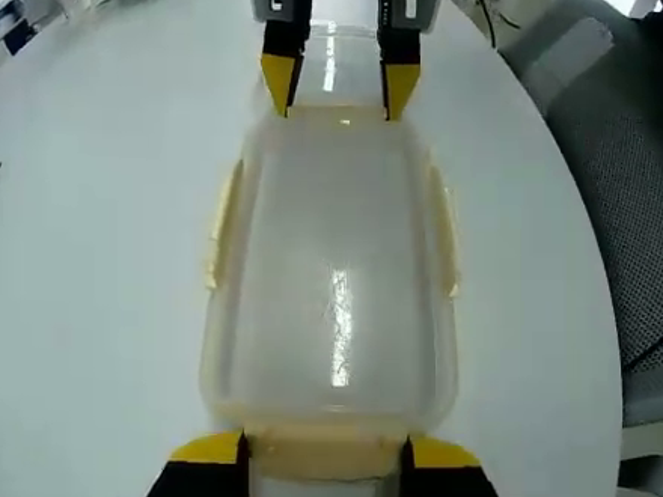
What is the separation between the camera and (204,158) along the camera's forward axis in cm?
19.6

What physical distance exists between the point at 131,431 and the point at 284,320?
0.332 feet

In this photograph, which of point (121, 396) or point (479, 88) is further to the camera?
point (479, 88)

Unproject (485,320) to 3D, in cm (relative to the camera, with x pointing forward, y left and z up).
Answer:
(15.6, -8.4, -3.7)

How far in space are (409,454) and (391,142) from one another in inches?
7.36

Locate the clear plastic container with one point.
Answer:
[332,292]

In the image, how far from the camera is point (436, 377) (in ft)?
0.463

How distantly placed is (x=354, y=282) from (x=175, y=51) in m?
0.323

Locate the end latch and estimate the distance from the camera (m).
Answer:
[326,461], 0.099 m

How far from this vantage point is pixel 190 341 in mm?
143

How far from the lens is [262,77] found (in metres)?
0.242

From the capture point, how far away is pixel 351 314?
153mm

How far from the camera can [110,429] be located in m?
0.117

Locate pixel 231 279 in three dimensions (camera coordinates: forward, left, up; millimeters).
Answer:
(157, 51, -15)

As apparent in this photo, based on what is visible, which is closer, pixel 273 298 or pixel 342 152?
pixel 273 298

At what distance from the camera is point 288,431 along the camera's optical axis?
10.3cm

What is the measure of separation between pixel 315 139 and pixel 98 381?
0.653ft

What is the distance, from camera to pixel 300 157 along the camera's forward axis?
19.7 cm

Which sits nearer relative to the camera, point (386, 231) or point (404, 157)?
point (386, 231)

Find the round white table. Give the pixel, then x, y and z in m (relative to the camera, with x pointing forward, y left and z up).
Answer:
[76, 292], at (0.150, 0.158, -0.022)
